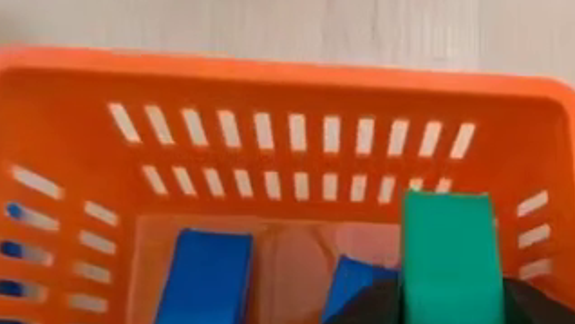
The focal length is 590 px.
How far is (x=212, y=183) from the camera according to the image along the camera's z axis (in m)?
0.150

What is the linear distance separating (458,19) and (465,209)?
0.294 feet

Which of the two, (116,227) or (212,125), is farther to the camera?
(116,227)

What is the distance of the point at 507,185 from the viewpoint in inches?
5.02

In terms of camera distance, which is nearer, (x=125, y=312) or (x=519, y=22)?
(x=125, y=312)

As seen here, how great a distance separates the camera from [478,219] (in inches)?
4.13

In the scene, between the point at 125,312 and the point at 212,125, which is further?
the point at 125,312

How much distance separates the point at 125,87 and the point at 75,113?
1.5 centimetres

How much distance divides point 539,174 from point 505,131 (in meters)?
0.012

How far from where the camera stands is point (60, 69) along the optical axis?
0.113m

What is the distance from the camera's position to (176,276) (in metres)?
0.137

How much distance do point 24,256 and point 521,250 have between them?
103mm

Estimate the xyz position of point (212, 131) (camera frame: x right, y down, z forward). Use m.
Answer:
(-0.015, -0.006, 0.126)

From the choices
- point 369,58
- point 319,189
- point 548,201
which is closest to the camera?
point 548,201

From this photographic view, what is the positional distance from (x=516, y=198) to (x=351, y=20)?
0.080 meters

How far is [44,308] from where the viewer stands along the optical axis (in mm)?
128

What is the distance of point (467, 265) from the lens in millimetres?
99

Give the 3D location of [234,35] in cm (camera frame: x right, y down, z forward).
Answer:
(-1.4, -3.6, 17.9)

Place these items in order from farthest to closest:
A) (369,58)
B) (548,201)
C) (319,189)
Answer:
(369,58), (319,189), (548,201)

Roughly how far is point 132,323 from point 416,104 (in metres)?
0.091

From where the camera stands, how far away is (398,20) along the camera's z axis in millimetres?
178

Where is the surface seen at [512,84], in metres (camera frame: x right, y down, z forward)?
(0.043, -0.015, 0.108)

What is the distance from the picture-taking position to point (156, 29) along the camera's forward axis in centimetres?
18.1
